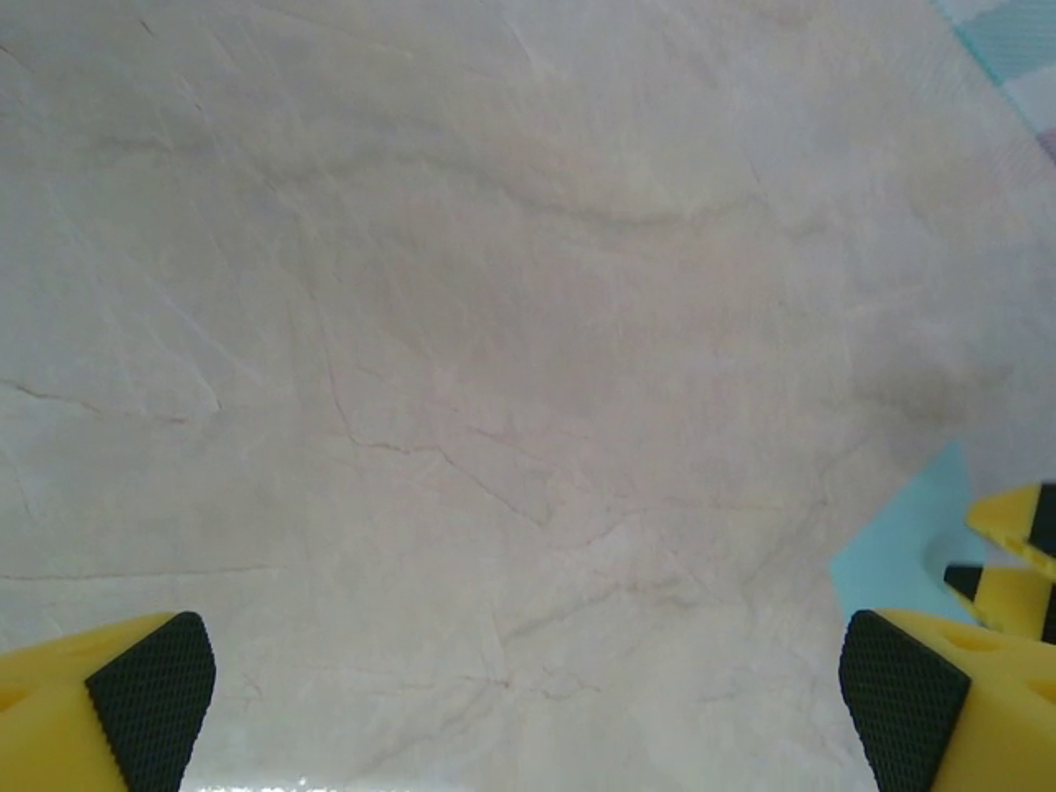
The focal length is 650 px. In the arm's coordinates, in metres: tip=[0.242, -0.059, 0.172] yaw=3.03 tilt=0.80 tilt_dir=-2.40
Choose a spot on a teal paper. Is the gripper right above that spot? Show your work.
Teal paper: pixel (888, 568)
Going straight down, the gripper lands at: (264, 546)
Offset right in the image ≈ 0.399 m
Offset up in the image ≈ -0.040 m
Image right, in the arm's axes = (cos(yaw), sin(yaw)) = (cos(3.03), sin(3.03)) = (-0.994, 0.111)
Image up, in the arm's axes = (-sin(yaw), cos(yaw)) = (-0.111, -0.994)
Move = offset right × image right + offset up × image up = 0.399 × (-0.994, 0.111) + (-0.040) × (-0.111, -0.994) = (-0.392, 0.084) m
New position = tip + move = (0.242, -0.059) + (-0.392, 0.084) = (-0.150, 0.025) m
Distance to move = √((-0.392)² + 0.084²) = 0.401 m
Lined up (within 0.02 m)? 0.401 ≥ 0.02, so no
